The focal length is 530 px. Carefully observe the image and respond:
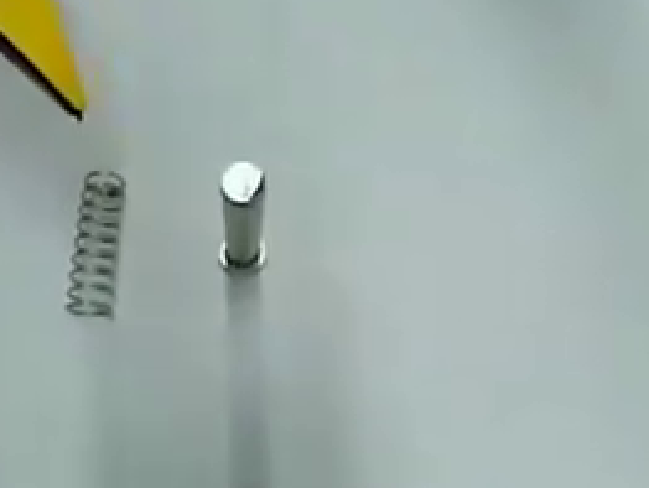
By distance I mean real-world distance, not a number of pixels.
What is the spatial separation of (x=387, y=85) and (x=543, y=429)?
0.153 m

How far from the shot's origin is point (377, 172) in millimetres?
204

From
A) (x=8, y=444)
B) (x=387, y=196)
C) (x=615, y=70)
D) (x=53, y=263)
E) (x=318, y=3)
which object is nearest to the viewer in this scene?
(x=8, y=444)

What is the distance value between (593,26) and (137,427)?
321 mm

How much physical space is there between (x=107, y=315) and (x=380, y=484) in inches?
4.35

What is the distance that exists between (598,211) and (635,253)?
0.027m

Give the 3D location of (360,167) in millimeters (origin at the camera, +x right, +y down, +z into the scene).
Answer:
(14, -30, 204)

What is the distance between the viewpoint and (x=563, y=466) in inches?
6.89

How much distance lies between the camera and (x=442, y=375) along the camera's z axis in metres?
0.180

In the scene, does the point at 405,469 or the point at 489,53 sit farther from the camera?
the point at 489,53

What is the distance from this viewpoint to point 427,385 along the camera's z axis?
0.177m

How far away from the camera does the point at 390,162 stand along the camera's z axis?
0.207 meters

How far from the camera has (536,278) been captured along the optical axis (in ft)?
0.656

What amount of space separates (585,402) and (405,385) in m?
0.080

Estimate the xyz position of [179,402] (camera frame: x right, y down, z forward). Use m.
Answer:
(-0.047, 0.052, 0.162)

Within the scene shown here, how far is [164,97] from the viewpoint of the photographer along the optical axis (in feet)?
0.665

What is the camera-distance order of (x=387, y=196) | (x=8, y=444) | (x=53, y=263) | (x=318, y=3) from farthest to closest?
(x=318, y=3), (x=387, y=196), (x=53, y=263), (x=8, y=444)

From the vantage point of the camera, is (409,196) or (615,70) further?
(615,70)

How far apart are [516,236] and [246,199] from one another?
12.4cm

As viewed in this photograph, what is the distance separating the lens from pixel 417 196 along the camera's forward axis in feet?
0.667

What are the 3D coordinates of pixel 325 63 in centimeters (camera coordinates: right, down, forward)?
(0.3, -7.9, 22.0)

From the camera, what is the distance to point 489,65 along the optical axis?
0.778ft

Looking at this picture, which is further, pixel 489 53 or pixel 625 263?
pixel 489 53
